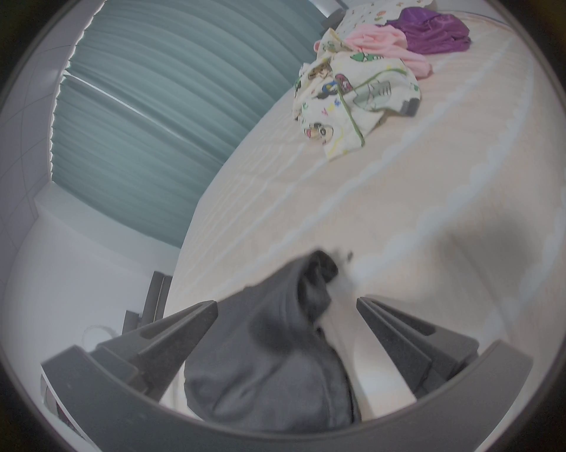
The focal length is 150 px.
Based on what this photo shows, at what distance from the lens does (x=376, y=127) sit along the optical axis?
14.6 cm

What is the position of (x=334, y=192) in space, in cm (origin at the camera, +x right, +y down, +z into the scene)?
(5.5, -3.7, 15.7)

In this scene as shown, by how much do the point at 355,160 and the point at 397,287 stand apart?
133 mm

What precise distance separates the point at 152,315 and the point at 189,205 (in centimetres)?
149.4

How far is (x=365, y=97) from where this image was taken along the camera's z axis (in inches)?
5.21

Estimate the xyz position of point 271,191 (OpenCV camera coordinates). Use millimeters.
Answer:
(-20, -62, 265)

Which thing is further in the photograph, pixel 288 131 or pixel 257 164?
pixel 257 164

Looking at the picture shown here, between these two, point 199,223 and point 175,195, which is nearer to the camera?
point 199,223

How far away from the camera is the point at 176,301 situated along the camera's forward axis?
1.570 feet

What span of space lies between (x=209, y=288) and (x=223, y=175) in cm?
69.5

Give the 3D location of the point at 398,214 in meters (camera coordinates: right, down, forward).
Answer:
(0.087, -0.009, 0.098)

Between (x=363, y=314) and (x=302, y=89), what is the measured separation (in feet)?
1.147

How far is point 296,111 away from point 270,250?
0.313m

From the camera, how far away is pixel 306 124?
0.729ft

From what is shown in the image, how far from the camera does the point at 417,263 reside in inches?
3.01

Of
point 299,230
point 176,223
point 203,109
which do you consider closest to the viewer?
point 299,230

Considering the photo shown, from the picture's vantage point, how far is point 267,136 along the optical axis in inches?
18.77

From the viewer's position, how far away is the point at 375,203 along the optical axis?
0.116m

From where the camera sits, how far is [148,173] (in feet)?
4.220

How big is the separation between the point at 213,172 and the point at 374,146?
1666 mm

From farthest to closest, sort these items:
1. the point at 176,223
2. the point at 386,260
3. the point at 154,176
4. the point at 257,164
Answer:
the point at 176,223 > the point at 154,176 > the point at 257,164 > the point at 386,260

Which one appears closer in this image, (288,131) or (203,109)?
(288,131)

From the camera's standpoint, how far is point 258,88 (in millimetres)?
1020
